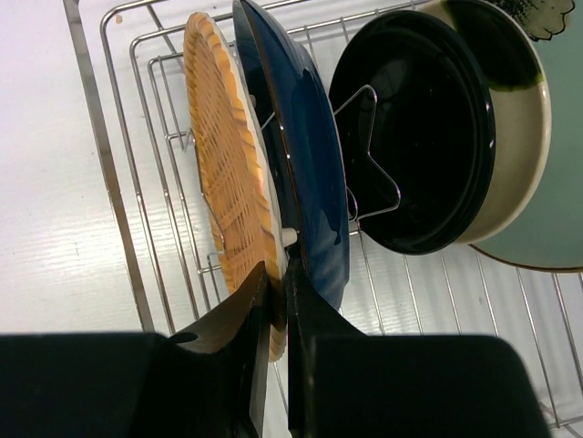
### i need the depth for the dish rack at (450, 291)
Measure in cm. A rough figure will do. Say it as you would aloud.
thirty-one centimetres

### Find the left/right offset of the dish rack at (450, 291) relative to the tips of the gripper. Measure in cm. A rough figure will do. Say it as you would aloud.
right: fourteen centimetres

